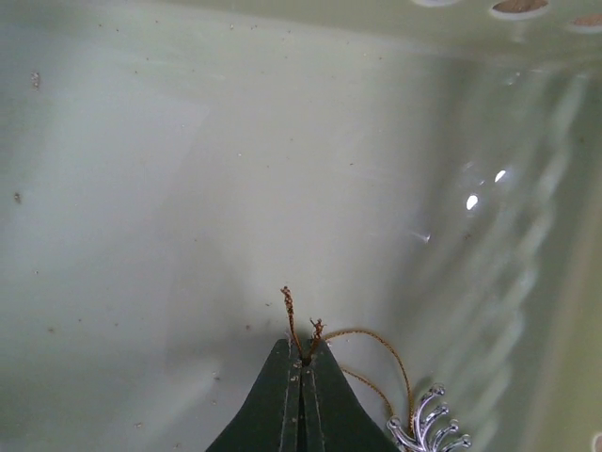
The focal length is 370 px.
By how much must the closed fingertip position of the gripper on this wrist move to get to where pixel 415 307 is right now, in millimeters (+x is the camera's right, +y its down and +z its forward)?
(29, -14, 1)

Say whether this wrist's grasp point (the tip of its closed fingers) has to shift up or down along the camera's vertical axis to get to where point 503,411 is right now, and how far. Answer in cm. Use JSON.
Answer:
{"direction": "down", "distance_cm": 1.8}

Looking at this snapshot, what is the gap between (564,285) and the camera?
9.8 centimetres

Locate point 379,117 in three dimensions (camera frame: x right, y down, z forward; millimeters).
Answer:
(19, -26, 85)

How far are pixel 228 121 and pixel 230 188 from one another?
1.5 centimetres

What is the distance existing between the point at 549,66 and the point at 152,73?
0.090 metres

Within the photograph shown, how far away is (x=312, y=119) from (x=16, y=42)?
0.064m

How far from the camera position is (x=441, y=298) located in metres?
0.096

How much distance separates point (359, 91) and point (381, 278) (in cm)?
4.5

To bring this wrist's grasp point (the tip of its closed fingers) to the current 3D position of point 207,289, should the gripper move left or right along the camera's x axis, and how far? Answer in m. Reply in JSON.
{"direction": "left", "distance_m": 0.023}

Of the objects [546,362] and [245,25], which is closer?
[245,25]

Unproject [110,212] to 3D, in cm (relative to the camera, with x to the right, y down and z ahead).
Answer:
(-4.3, -0.4, 8.4)

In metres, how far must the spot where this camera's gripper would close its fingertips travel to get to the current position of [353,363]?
0.014

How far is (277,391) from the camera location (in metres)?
0.066

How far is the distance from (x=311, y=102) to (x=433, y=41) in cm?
3.0

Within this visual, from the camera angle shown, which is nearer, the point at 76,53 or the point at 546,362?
the point at 76,53

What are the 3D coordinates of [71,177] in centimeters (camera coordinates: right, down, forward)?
(-5.1, -1.2, 8.2)

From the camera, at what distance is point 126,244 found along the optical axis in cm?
8.6

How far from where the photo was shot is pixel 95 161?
8.2cm

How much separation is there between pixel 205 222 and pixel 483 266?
0.233 feet

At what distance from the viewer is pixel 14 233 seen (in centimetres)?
8.3

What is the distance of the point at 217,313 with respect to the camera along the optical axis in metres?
0.091

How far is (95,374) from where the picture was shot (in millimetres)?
92

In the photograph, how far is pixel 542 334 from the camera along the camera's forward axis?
101 mm
